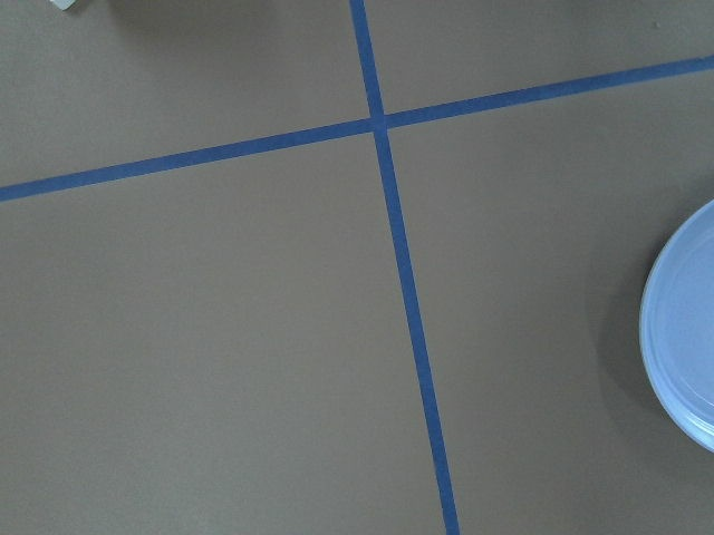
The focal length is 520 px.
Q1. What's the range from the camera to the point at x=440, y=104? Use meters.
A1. ~0.368m.

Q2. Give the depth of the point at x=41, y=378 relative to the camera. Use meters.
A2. ~0.378m.

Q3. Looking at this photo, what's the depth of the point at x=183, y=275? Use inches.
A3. ~14.7in.

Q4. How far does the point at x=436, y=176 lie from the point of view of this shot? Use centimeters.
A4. ~37.1cm.

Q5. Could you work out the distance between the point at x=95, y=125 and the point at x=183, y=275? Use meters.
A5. ~0.124m.

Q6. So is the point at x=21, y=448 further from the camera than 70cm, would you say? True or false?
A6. False.

